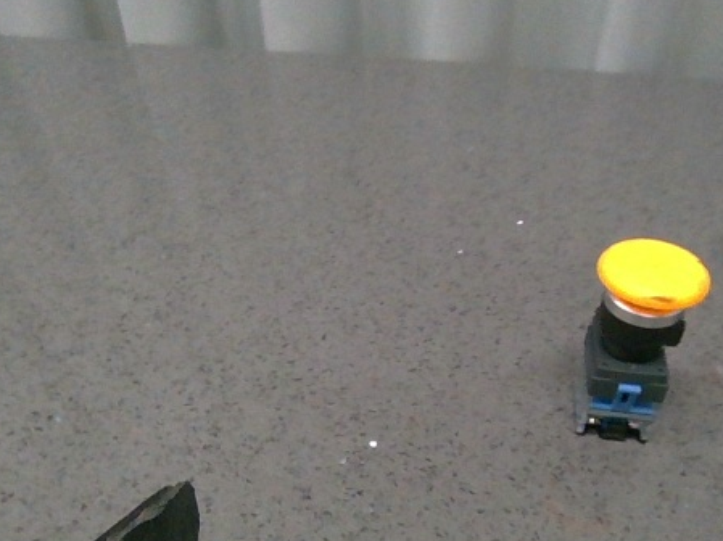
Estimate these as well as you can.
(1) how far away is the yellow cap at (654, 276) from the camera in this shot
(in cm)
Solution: Approximately 22.3cm
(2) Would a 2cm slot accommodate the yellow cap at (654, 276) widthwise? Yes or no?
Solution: No
